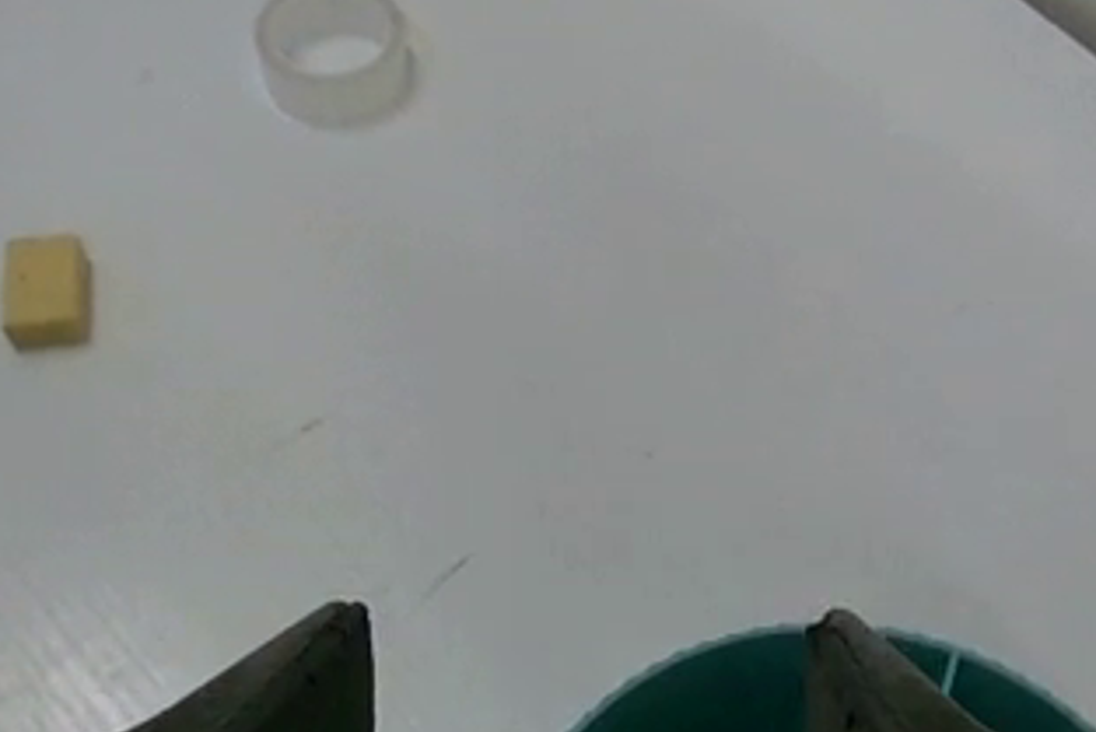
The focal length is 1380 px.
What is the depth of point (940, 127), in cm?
48.9
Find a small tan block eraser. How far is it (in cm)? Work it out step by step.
Position in the image: (47, 288)
Edge pixels: (47, 236), (47, 348)
Span in the image = 348 - 236 = 112 px
Real span: about 3.6 cm
Depth = focal length * real span / span in the image = 1380 * 3.6 / 112 = 44.4 cm
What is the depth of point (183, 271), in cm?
43.2
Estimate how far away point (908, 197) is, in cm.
47.2
